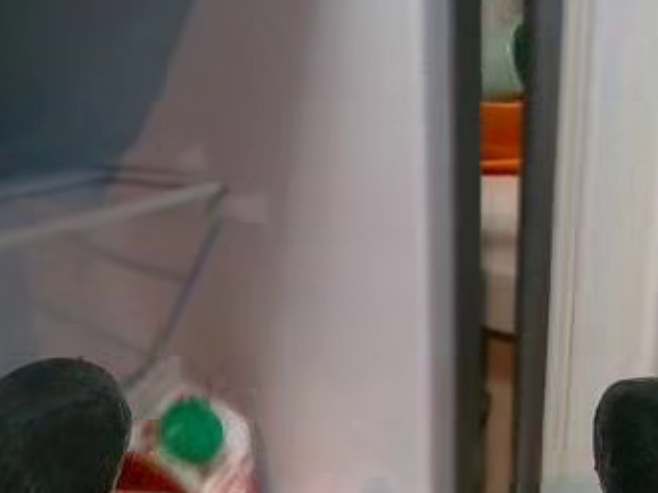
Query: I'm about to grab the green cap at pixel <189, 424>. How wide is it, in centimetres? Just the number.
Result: 3.1
